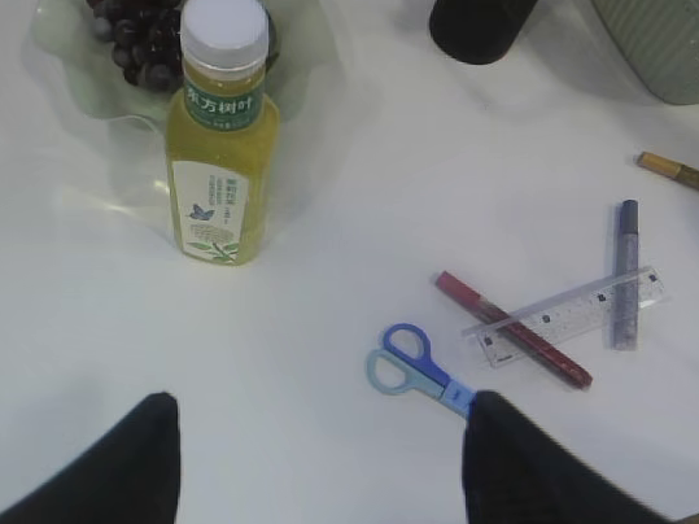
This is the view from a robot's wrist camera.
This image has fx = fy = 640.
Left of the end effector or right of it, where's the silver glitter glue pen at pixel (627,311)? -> Relative to the end effector, the silver glitter glue pen at pixel (627,311) falls on the right.
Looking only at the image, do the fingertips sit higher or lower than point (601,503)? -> The fingertips are higher in the image.
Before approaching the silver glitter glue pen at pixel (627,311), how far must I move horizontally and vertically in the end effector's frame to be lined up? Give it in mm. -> The alignment correction needed for the silver glitter glue pen at pixel (627,311) in the end effector's frame is 230 mm right and 131 mm down.
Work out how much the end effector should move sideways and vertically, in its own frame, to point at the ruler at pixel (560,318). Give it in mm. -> The alignment correction needed for the ruler at pixel (560,318) in the gripper frame is 181 mm right and 135 mm down.
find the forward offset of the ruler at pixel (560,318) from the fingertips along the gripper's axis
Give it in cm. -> Along the tool axis, the ruler at pixel (560,318) sits beyond the tool tip by 33.3 cm.
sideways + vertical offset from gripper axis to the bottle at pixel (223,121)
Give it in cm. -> To center the bottle at pixel (223,121) on the tool axis, the gripper moves 5.0 cm left and 2.5 cm up.
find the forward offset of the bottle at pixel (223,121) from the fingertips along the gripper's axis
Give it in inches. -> The axial distance from the jaws to the bottle at pixel (223,121) is 9.0 in.
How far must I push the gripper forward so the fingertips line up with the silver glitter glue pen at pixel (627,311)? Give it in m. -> Only counting the approach direction, the silver glitter glue pen at pixel (627,311) is forward of the fingertip plane by 0.337 m.
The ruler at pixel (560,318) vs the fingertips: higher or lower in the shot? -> In the shot, the ruler at pixel (560,318) appears higher than the fingertips.
